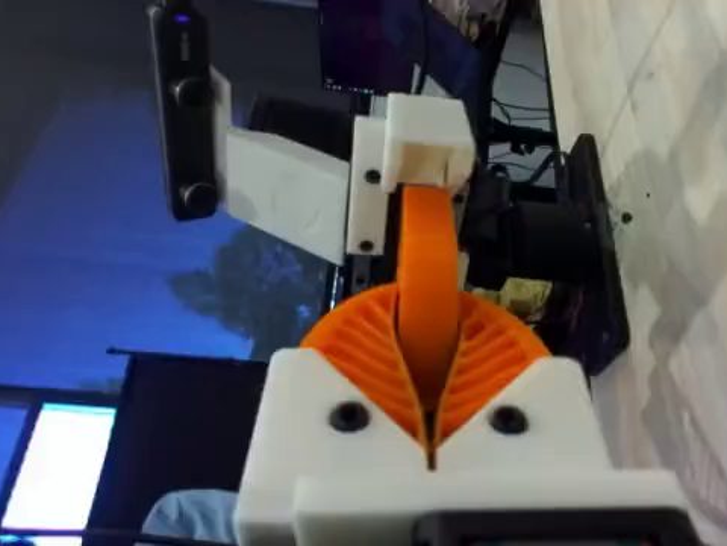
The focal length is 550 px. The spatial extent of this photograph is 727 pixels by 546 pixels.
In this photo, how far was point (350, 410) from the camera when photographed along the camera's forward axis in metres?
0.14

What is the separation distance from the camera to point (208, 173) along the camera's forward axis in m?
0.34

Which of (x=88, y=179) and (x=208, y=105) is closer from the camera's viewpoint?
(x=208, y=105)

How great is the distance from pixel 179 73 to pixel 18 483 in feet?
7.96

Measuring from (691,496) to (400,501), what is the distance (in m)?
0.25

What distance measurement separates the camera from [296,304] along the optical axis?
246.5cm

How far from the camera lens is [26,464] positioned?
7.387ft

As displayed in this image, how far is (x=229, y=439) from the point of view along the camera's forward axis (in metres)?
1.89

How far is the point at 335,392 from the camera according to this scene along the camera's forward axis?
0.15m

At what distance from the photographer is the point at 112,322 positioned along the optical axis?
242.0cm

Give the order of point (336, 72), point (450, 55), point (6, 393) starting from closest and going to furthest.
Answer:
point (450, 55) → point (336, 72) → point (6, 393)

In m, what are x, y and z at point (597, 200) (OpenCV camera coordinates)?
(0.184, -0.057, 0.420)

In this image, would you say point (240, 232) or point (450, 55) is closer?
point (450, 55)

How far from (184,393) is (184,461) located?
0.740 feet

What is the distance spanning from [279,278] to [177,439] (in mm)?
843

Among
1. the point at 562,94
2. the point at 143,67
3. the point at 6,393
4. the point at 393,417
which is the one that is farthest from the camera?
the point at 143,67

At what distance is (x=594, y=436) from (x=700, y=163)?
0.24 meters

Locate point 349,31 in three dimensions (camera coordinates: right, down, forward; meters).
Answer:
(-0.046, -0.813, 1.864)

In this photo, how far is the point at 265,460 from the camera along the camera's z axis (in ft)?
0.43

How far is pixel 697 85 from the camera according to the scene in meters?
0.31

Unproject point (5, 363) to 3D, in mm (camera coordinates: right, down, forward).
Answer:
(-1416, 358, 2352)

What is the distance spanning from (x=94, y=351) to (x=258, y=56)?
166.5 centimetres

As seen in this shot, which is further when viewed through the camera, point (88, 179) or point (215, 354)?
point (88, 179)
